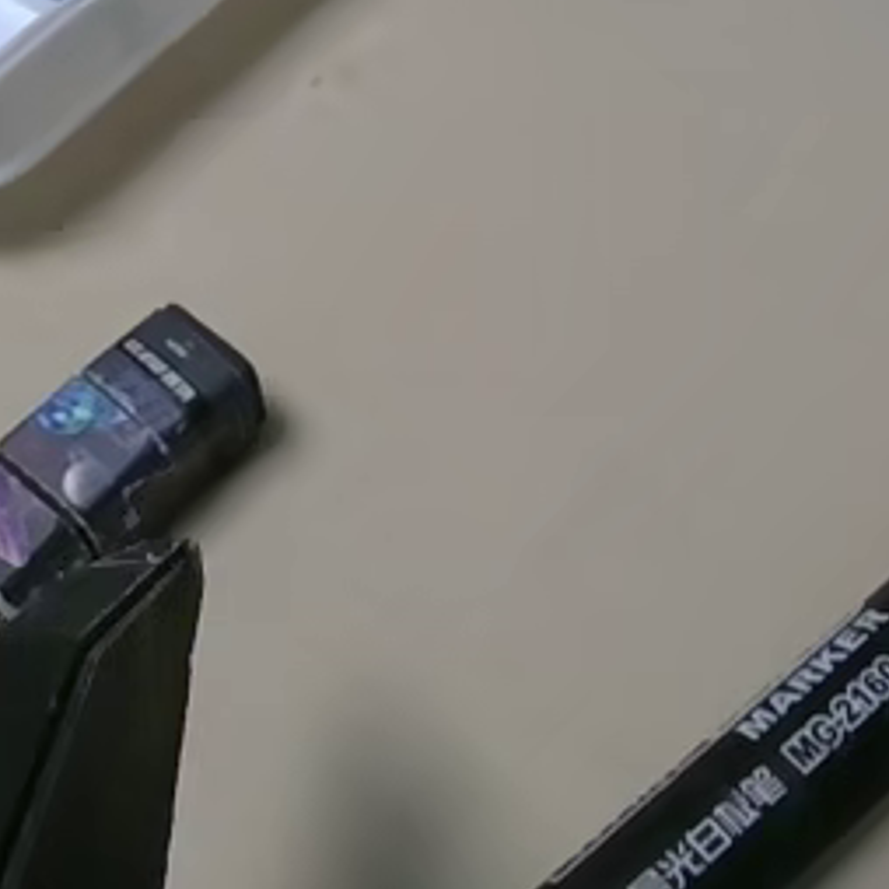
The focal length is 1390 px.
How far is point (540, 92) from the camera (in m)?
0.206
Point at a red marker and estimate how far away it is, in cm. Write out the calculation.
Location: (740, 806)
Edges: (708, 743), (812, 862)
Span in the image = sqrt((812 - 708)^2 + (862 - 743)^2) = 158 px
Actual span ≈ 1.7 cm
Depth = focal length * actual span / span in the image = 1390 * 1.7 / 158 = 15.0 cm
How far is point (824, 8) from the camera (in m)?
0.214
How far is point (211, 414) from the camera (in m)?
0.167
